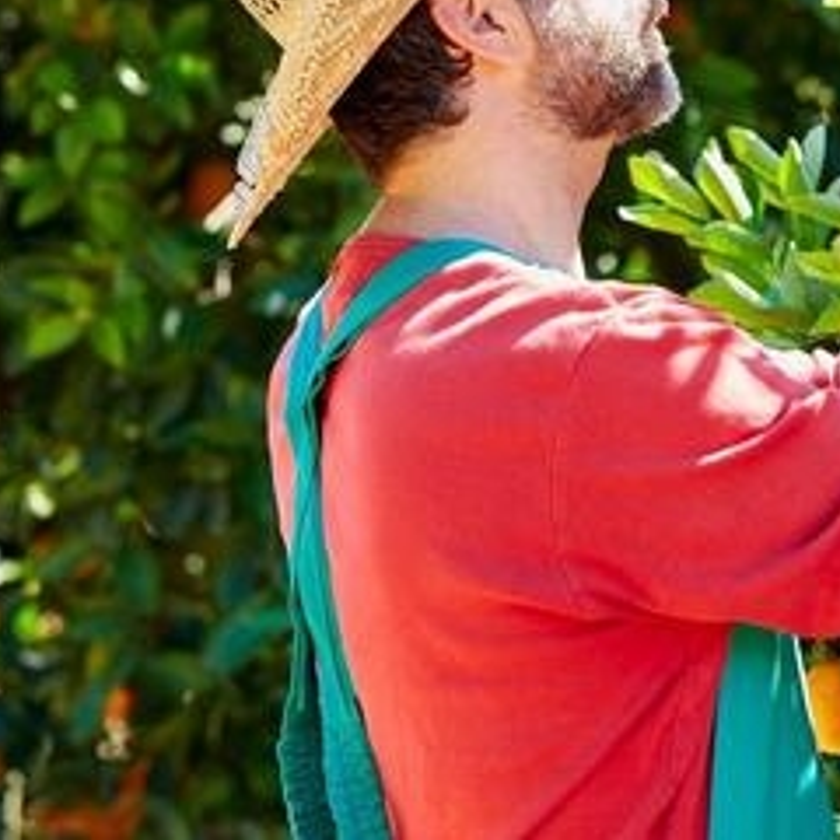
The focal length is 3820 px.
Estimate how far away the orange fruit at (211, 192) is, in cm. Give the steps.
Opposite edges: (230, 161), (184, 212)
Physical size ≈ 7.7 cm
Size in the image = sqrt((230 - 184)^2 + (212 - 161)^2) = 69 px
Distance = focal length * physical size / size in the image = 3820 * 7.7 / 69 = 426.3 cm
